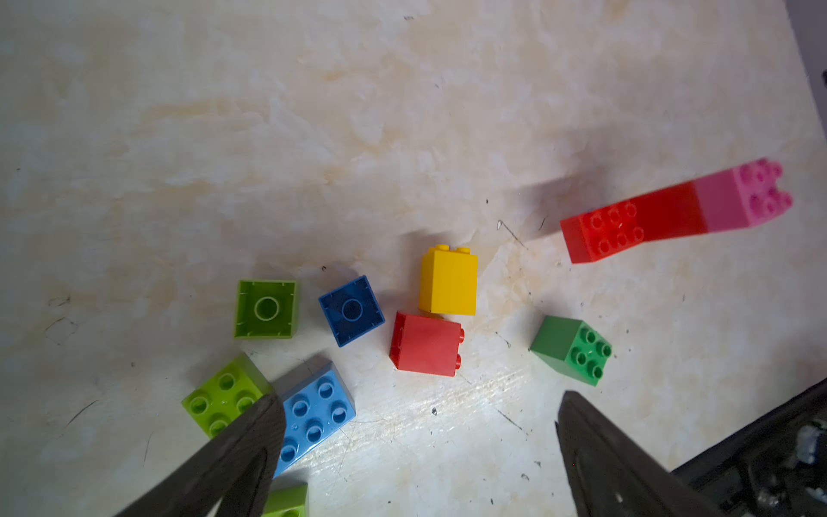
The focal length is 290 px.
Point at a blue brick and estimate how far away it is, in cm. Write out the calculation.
Position in the image: (354, 316)
Endpoints: (328, 321), (376, 300)
Apparent size = sqrt((376 - 328)^2 + (321 - 300)^2) = 52 px
True size: about 3.2 cm
Depth = focal length * true size / apparent size = 290 * 3.2 / 52 = 17.8 cm
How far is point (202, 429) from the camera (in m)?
0.172
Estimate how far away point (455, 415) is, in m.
0.215
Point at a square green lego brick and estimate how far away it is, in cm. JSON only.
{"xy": [265, 313], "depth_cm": 17.1}
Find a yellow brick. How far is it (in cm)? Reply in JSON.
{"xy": [449, 268], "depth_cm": 19.3}
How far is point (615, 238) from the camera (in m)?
0.197
